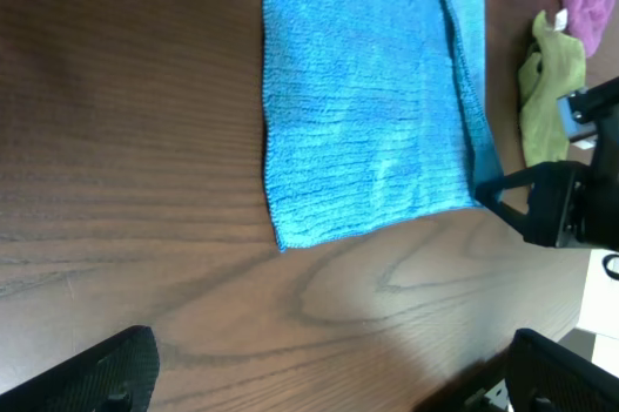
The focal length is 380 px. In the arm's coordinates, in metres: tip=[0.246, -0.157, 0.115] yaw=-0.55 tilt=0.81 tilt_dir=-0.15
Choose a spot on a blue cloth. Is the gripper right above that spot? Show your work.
Blue cloth: at (381, 154)
Where the gripper would land: (143, 249)
Gap right in the picture ≈ 0.172 m
Gap up in the picture ≈ 0.045 m
Picture right, in the arm's axes = (cos(yaw), sin(yaw)) = (cos(-0.55), sin(-0.55)) = (0.853, -0.523)
Picture up, in the arm's axes = (-sin(yaw), cos(yaw)) = (0.523, 0.853)
Move = gap right × picture right + gap up × picture up = 0.172 × (0.853, -0.523) + 0.045 × (0.523, 0.853) = (0.170, -0.052) m
New position = tip + move = (0.246, -0.157) + (0.170, -0.052) = (0.416, -0.209) m
Distance to move = √(0.170² + (-0.052)²) = 0.178 m
Lined up (within 0.02 m)? 0.178 ≥ 0.02, so no
